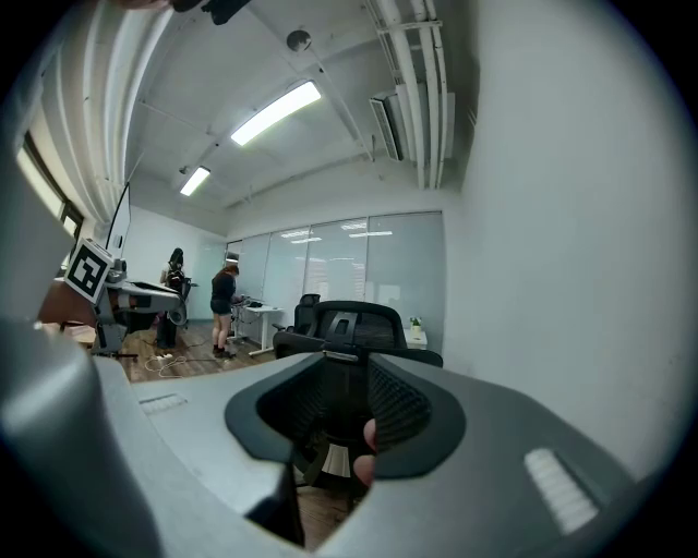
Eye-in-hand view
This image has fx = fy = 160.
So how far away from us is the backrest @ (349,319) in this picture? Use meters. No need to be exact.
0.4m.
